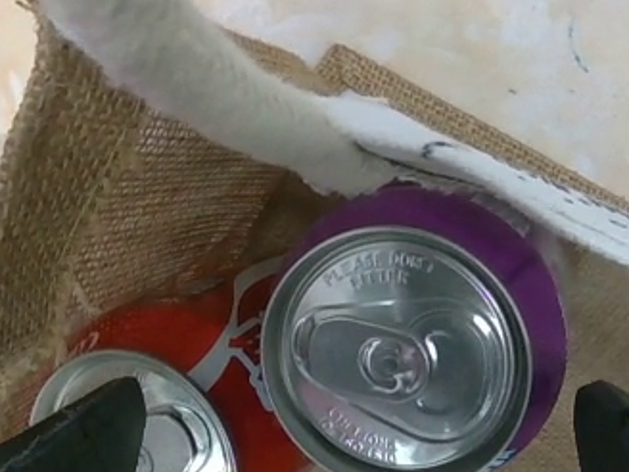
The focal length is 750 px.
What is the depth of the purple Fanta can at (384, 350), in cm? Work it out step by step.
True size ≈ 6.0 cm
Edge pixels: (271, 396), (554, 283)
Size in pixels = √((554 - 271)² + (396 - 283)²) = 305 px
Depth = focal length · true size / size in pixels = 750 · 6.0 / 305 = 14.8 cm
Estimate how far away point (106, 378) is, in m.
0.162
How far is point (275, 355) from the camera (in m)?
0.153
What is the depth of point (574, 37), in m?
0.226
